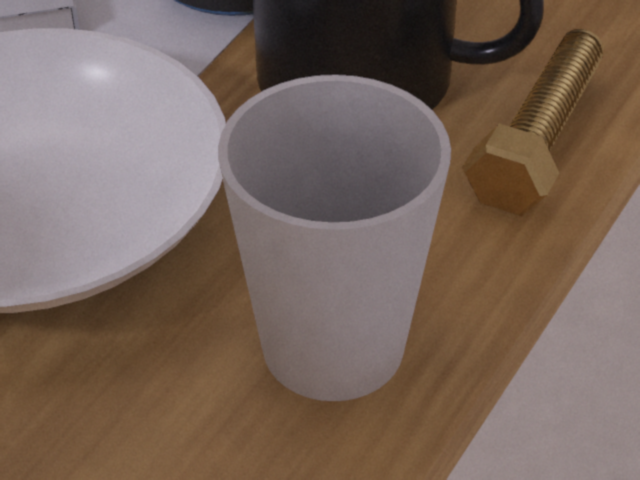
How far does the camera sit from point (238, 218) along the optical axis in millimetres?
426

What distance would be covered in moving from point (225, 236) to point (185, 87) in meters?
0.066

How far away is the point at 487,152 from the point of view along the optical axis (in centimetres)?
52.8

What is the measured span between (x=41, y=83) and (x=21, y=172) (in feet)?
0.147

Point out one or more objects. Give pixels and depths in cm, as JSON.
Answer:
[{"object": "cup", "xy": [336, 271], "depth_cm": 42.0}]

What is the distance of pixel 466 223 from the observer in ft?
1.779

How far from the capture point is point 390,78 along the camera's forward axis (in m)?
0.562

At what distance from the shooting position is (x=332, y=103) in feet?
1.506

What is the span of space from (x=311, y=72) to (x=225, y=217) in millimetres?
71

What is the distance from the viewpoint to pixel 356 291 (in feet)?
1.409

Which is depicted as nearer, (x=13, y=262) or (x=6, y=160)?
(x=13, y=262)

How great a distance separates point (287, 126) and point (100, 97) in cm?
14.3

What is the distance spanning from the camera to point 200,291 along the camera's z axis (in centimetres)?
51.7

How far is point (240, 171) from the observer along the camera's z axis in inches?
17.61

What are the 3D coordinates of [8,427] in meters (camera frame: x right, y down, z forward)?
(-0.108, 0.065, 0.472)

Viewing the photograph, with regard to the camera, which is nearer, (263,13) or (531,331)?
(531,331)

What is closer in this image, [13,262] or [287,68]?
[13,262]

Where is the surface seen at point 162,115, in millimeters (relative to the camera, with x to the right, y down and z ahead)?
(-65, -51, 562)
